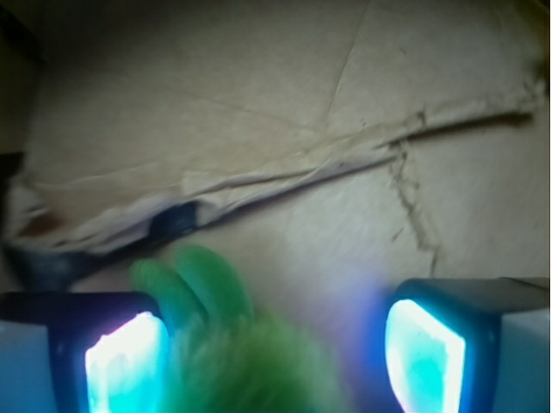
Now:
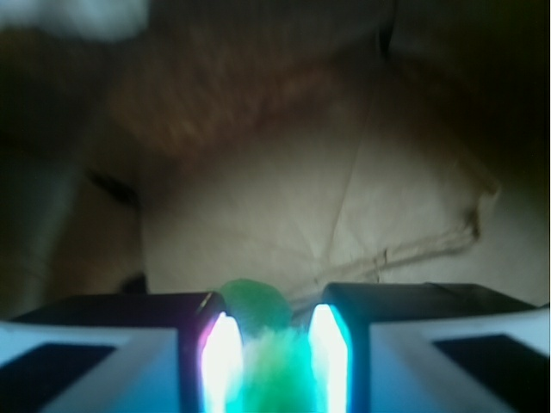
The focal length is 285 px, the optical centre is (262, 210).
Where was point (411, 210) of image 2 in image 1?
[456, 60]
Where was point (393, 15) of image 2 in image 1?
out of view
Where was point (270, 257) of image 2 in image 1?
[232, 123]
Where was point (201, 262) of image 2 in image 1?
[120, 131]
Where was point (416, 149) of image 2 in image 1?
out of view
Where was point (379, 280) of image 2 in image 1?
[407, 161]
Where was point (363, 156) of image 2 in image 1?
out of view
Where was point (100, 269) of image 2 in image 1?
out of view
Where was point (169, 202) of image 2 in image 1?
[84, 54]
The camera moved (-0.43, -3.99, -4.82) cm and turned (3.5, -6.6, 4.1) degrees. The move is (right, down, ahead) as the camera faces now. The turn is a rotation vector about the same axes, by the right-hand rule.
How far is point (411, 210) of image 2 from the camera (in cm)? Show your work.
In image 1: (456, 60)
Lens distortion: too large to triangulate
Estimated depth ≈ 11.5 cm
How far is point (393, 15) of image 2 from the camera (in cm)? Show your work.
In image 1: out of view, so can't triangulate
Estimated depth ≈ 10.6 cm
